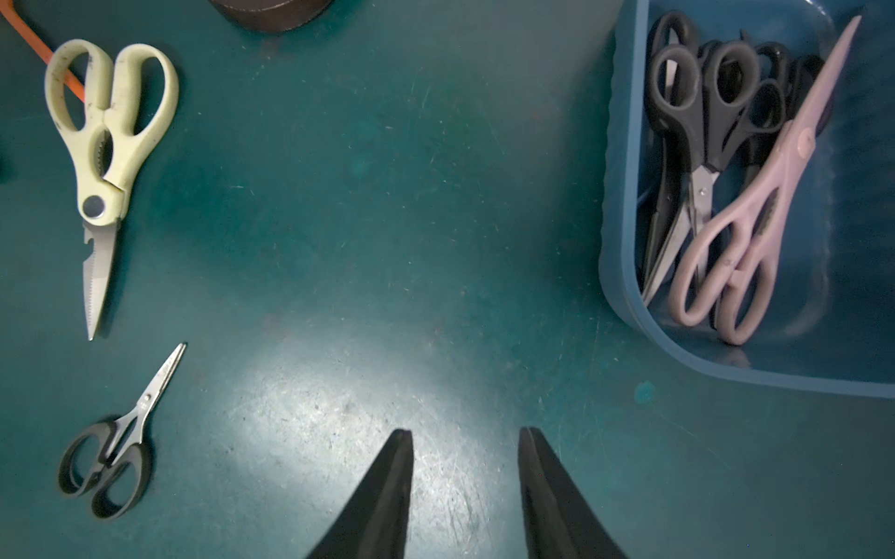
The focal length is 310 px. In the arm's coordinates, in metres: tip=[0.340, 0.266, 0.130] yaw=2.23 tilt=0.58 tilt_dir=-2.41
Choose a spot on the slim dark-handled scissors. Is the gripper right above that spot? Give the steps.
Slim dark-handled scissors: pixel (119, 455)
Where the gripper would land: (463, 380)
Error right in the image ~ -0.235 m
Error up in the image ~ -0.051 m
Image right, in the arm's axes = (cos(yaw), sin(yaw)) = (cos(2.23), sin(2.23)) = (-0.612, 0.790)
Image up, in the arm's axes = (-sin(yaw), cos(yaw)) = (-0.790, -0.612)
Move = error right * image right + error up * image up = -0.235 * (-0.612, 0.790) + (-0.051) * (-0.790, -0.612) = (0.184, -0.154) m
Goal = tip + move = (0.340, 0.266) + (0.184, -0.154) = (0.524, 0.112) m
Distance to move = sqrt(0.184**2 + (-0.154)**2) = 0.240 m
Lined up (within 0.02 m)? 0.240 >= 0.02, so no
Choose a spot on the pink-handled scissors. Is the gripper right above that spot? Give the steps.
Pink-handled scissors: pixel (750, 257)
Where the gripper would land: (463, 380)
Error right in the image ~ 0.169 m
Error up in the image ~ 0.074 m
Image right, in the arm's axes = (cos(yaw), sin(yaw)) = (cos(2.23), sin(2.23)) = (-0.612, 0.790)
Image up, in the arm's axes = (-sin(yaw), cos(yaw)) = (-0.790, -0.612)
Move = error right * image right + error up * image up = 0.169 * (-0.612, 0.790) + 0.074 * (-0.790, -0.612) = (-0.162, 0.088) m
Goal = tip + move = (0.340, 0.266) + (-0.162, 0.088) = (0.178, 0.354) m
Distance to move = sqrt((-0.162)**2 + 0.088**2) = 0.184 m
Lined up (within 0.02 m)? 0.184 >= 0.02, so no
